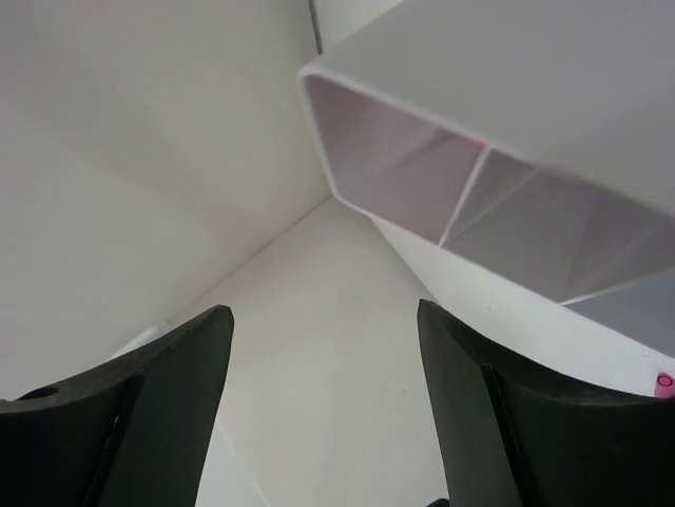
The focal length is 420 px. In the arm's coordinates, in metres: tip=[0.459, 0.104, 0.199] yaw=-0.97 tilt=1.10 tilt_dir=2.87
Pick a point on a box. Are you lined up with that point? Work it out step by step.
Box: pixel (527, 128)
Where the gripper would land if it went straight down: (451, 223)
Error right in the image ≈ -0.008 m, ignoring height (the point only appears right of the landing spot because of the viewpoint)
Error up in the image ≈ 0.059 m
Image right, in the arm's axes = (cos(yaw), sin(yaw)) = (cos(-0.97), sin(-0.97)) = (0.565, -0.825)
Image up, in the arm's axes = (-sin(yaw), cos(yaw)) = (0.825, 0.565)
Move = error right · image right + error up · image up = -0.008 · (0.565, -0.825) + 0.059 · (0.825, 0.565) = (0.044, 0.040) m
New position = tip + move = (0.459, 0.104) + (0.044, 0.040) = (0.503, 0.144) m
Distance to move = √(0.044² + 0.040²) = 0.059 m
Lined up (within 0.02 m)? 0.059 ≥ 0.02, so no
